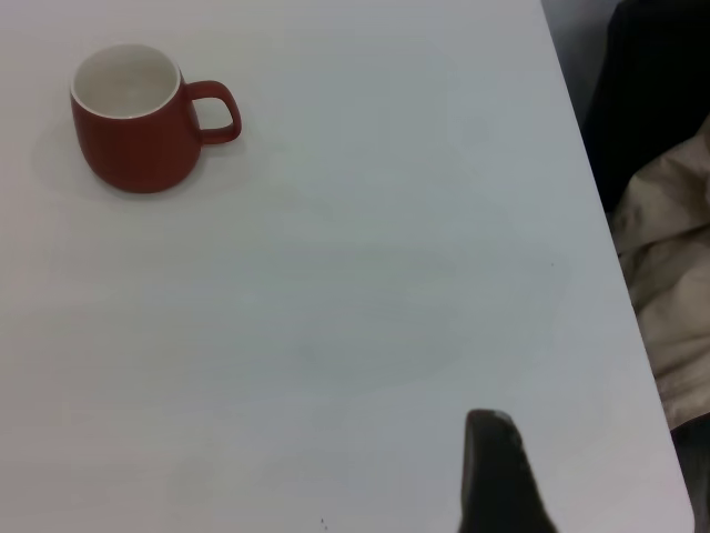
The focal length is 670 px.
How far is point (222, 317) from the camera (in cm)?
50.6
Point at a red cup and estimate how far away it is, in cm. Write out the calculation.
Location: (141, 138)
Opposite edges: (85, 157), (183, 80)
Apparent size = √((183 - 85)² + (157 - 80)²) = 125 px
Physical size ≈ 9.5 cm
Distance = focal length × physical size / apparent size = 670 × 9.5 / 125 = 50.9 cm
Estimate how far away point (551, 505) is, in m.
0.457
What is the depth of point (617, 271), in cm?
55.6
